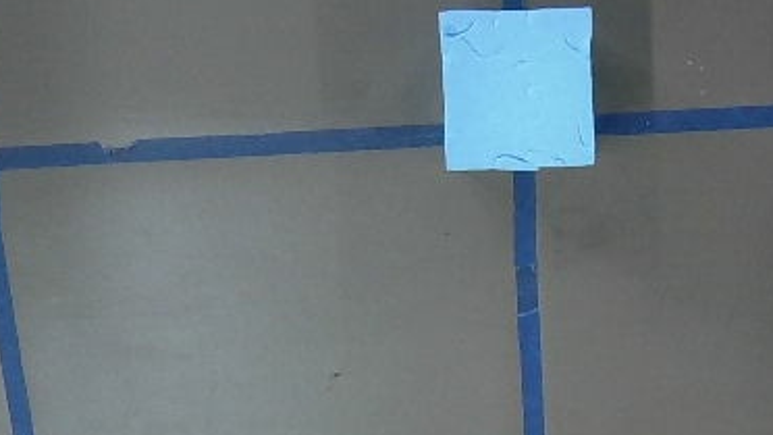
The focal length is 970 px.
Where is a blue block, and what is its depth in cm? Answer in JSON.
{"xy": [516, 69], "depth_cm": 37.4}
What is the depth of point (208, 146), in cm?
43.4
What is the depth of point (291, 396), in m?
0.460
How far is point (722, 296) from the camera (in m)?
0.452
